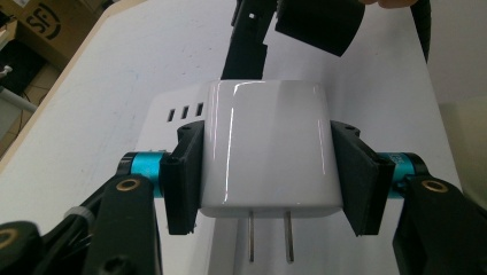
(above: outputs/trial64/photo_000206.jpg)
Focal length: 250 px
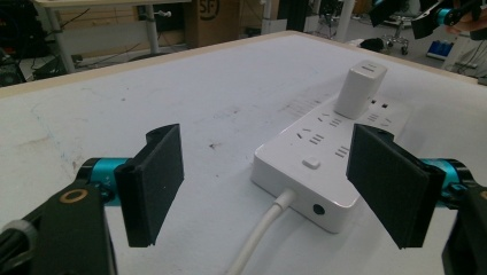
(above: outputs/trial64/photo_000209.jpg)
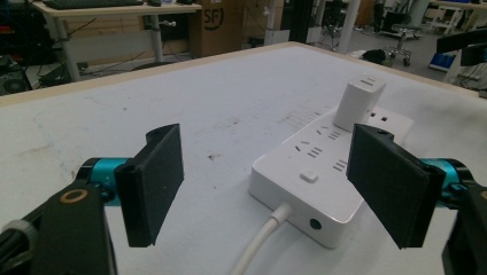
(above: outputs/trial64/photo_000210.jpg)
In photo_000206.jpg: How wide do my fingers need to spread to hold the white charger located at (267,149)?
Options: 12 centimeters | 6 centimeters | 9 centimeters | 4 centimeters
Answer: 4 centimeters
